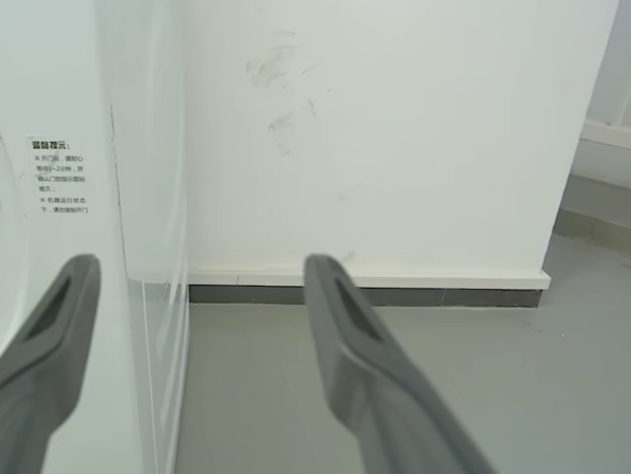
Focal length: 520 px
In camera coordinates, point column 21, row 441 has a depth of 0.066 metres.
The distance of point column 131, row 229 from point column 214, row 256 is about 0.699 metres.
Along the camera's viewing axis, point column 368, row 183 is 1.012 metres out.
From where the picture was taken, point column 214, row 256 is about 1.043 metres away.
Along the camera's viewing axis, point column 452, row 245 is 1.089 metres out.
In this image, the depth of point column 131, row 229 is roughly 0.350 metres.
